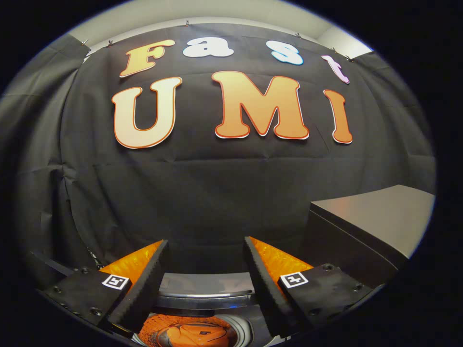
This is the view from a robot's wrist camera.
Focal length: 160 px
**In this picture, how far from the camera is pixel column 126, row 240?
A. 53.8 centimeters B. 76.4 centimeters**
A. 53.8 centimeters

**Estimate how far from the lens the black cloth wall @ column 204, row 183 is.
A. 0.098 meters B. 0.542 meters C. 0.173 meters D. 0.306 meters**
B. 0.542 meters

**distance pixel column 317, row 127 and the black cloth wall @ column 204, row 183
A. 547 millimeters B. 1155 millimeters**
A. 547 millimeters

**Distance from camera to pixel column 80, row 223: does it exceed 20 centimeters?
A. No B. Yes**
B. Yes

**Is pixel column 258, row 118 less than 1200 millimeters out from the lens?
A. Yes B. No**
A. Yes

